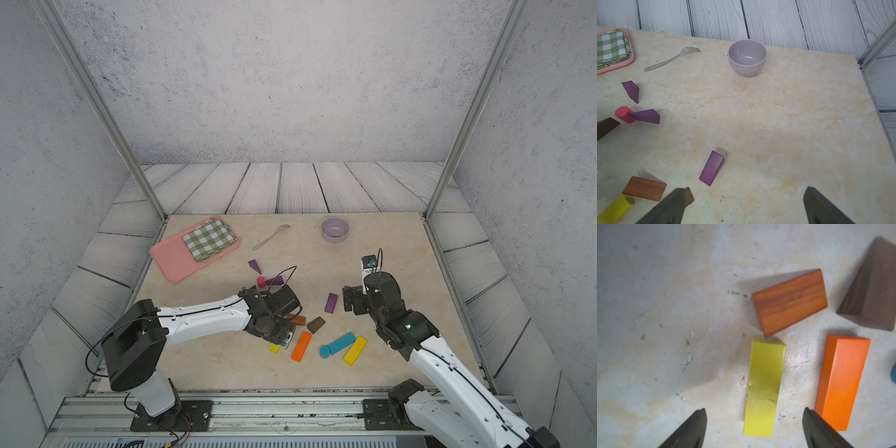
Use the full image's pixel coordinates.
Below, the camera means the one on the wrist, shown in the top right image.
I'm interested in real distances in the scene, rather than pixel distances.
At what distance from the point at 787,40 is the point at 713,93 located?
344 millimetres

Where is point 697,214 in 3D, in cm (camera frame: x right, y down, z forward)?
(-9.5, 18.3, 23.0)

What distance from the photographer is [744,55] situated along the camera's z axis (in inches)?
16.18

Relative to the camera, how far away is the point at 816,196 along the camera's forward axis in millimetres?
78

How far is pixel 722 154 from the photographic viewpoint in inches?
11.26

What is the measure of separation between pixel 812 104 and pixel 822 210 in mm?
334

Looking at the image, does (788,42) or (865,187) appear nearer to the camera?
(865,187)

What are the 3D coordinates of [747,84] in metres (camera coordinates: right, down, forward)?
(0.002, -0.080, 0.393)

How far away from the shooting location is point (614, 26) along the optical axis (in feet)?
1.765

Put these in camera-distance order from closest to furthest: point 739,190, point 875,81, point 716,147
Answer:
point 739,190 < point 716,147 < point 875,81

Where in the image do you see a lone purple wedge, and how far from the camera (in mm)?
(713, 167), 258 mm

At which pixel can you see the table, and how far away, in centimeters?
(801, 116), 34.2 centimeters

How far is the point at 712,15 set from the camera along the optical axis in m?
0.480

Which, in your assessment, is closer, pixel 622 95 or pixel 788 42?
pixel 622 95

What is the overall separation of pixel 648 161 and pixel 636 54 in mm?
382

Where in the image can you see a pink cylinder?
[624,114]

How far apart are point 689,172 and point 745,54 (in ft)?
1.136

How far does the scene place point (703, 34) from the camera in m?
0.525

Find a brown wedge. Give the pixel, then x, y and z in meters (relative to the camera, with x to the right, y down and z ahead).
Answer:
(597, 129), at (-0.340, 0.036, 0.282)

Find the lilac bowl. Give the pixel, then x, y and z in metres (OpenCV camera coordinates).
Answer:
(747, 58), at (0.002, -0.159, 0.414)

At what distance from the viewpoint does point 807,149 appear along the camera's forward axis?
296mm

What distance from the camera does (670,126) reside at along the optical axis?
317 millimetres
